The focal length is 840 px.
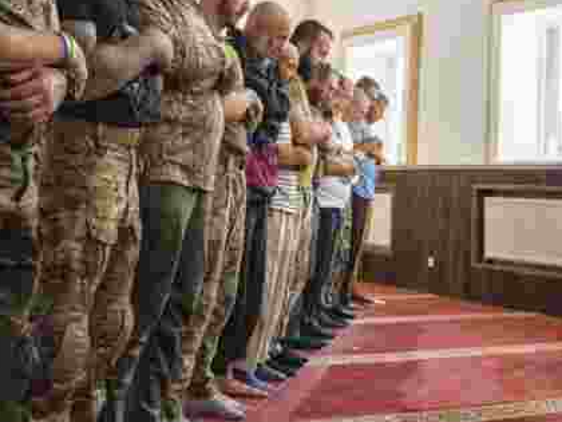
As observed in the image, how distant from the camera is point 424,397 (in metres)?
3.74

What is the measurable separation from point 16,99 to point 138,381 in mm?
1600

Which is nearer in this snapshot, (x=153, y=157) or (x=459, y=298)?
(x=153, y=157)

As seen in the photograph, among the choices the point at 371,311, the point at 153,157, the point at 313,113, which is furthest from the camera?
the point at 371,311

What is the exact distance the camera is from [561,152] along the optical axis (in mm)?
7214

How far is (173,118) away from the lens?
244 cm

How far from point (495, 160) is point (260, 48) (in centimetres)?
464

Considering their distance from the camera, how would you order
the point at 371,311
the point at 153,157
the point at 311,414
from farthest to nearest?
the point at 371,311
the point at 311,414
the point at 153,157

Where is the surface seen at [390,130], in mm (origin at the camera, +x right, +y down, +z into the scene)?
(1231, -902, 9362)

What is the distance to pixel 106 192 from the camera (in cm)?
204

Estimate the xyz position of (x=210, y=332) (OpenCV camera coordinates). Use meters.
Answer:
(-0.27, 0.47, 3.32)

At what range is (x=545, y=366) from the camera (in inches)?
179

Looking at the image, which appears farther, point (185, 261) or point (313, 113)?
point (313, 113)

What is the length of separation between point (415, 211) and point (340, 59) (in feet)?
8.65

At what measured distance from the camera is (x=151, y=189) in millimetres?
2410

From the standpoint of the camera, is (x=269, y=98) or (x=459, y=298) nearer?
(x=269, y=98)

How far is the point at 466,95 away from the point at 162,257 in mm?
6023

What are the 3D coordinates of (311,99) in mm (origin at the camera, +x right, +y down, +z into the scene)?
(171, -609, 4615)

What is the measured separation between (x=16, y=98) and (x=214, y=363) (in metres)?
2.44

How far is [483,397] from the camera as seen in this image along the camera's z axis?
3.75 metres

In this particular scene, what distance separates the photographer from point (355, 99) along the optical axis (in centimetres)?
652

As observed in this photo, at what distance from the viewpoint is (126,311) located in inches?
89.3

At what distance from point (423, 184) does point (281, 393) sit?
4756 millimetres
